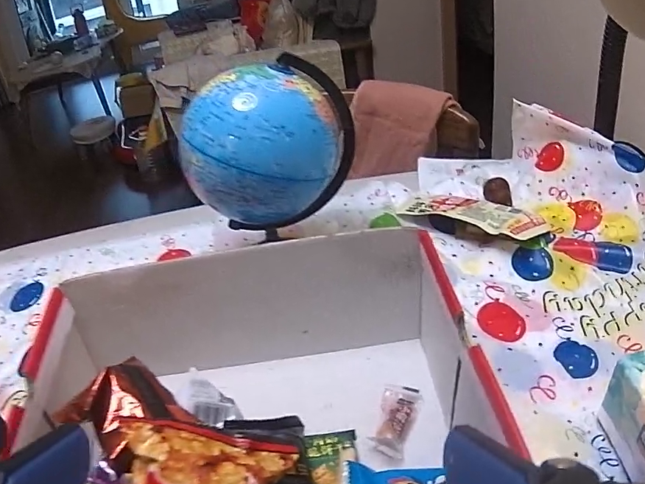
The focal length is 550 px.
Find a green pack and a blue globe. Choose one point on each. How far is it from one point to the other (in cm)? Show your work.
Green pack: at (328, 463), depth ≈ 34.8 cm
Blue globe: at (263, 149), depth ≈ 40.0 cm
Offset in the image plane ≈ 22.3 cm
Depth offset = 40.0 - 34.8 = 5.2 cm
Straight-line distance = √(offset in the image plane² + depth offset²) = √(22.3² + 5.2²) = 22.9 cm
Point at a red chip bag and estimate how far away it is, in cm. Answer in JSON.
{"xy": [193, 477], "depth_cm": 25.7}
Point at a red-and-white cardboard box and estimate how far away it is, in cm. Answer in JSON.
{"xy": [251, 285], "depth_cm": 40.2}
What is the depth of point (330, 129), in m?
0.424
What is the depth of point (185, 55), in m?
2.312
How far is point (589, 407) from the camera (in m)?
0.351
